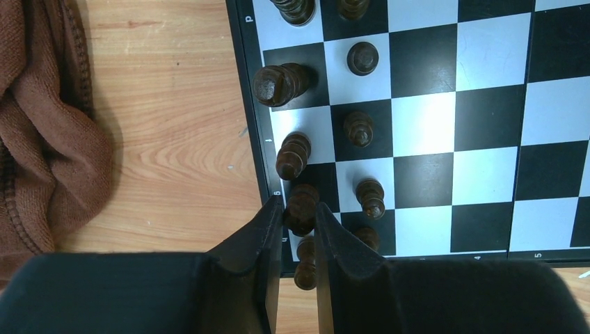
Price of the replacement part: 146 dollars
How far off is the crumpled brown cloth seen at (42,139) from whoever took this picture? Say it as you would aloud.
Answer:
Eighteen centimetres
Depth estimate for the point at (258,229), please. Say it as you would aloud.
Answer:
Ten centimetres
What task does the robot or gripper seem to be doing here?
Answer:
Handling a chess piece
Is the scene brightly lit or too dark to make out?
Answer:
Brightly lit
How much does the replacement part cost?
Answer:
The replacement part costs 146 dollars.
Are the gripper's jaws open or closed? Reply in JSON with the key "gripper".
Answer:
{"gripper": "closed"}
Please tell me whether the point at (490,78) or the point at (240,211) is farther from the camera.
Answer:
The point at (240,211)
How far from the point at (457,186) is the point at (15,119)? Say it as you would aloud.
Answer:
Twenty-six centimetres
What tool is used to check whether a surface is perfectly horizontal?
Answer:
A spirit level
